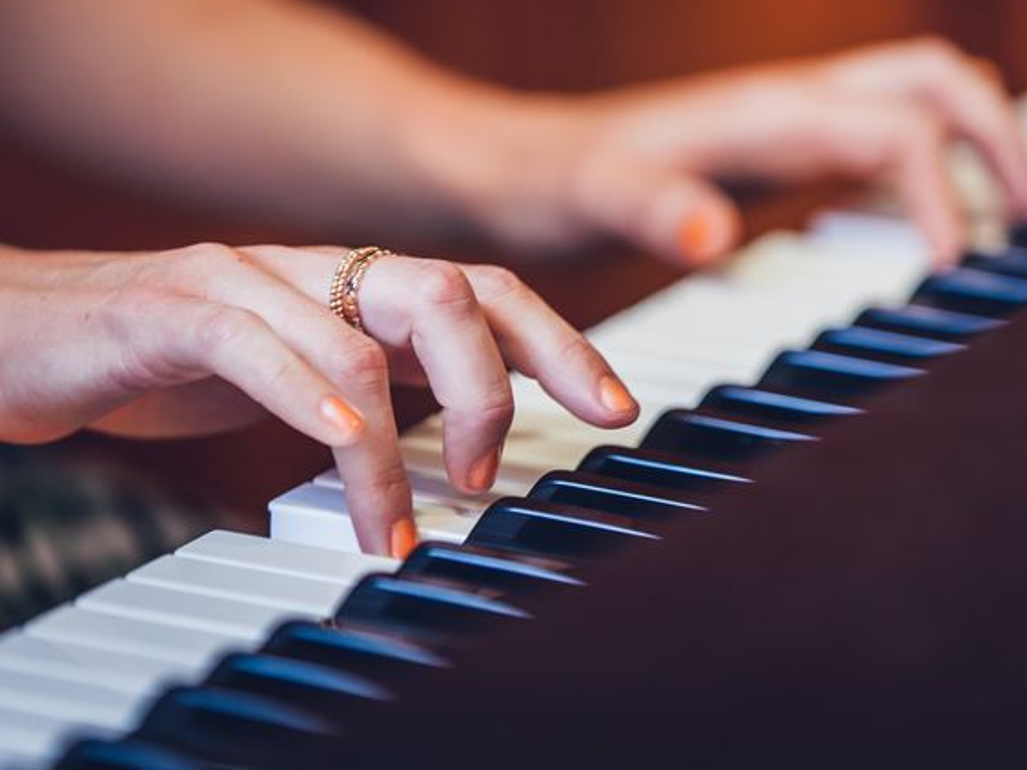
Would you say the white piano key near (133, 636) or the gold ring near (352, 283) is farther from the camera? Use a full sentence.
Of the two, the white piano key near (133, 636) and the gold ring near (352, 283), the farther is the gold ring.
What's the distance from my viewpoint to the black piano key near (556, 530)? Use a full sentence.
Relative to the camera, the black piano key near (556, 530) sits at a depth of 578 millimetres.
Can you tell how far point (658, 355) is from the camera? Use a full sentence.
The camera is separated from point (658, 355) by 737 millimetres.
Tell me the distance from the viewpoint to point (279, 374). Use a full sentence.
The range from the camera to point (279, 374) is 585 millimetres.
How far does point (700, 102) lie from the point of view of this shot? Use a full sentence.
The estimated depth of point (700, 102) from the camera is 943 millimetres.
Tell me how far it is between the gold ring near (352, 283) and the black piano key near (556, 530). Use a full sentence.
The Euclidean distance from the gold ring near (352, 283) to the black piano key near (556, 530) measures 94 millimetres.
